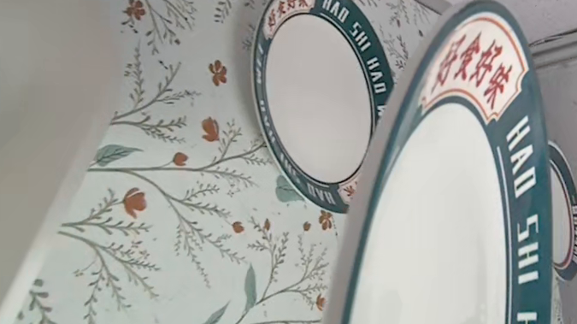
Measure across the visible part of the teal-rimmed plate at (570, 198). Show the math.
True size ≈ 16.9 cm
Edge pixels: (564, 156), (569, 280)
Size in pixels = √((569 − 564)² + (280 − 156)²) = 124 px
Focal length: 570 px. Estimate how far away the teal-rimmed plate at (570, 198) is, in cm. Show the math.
Distance from the camera = focal length × true size ÷ size in pixels = 570 × 16.9 ÷ 124 = 77.7 cm
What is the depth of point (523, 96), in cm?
18.5
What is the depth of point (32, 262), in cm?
21.7
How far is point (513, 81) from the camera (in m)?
0.178
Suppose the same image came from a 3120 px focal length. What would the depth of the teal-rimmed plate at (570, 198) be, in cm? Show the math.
Distance from the camera = focal length × true size ÷ size in pixels = 3120 × 16.9 ÷ 124 = 425.2 cm
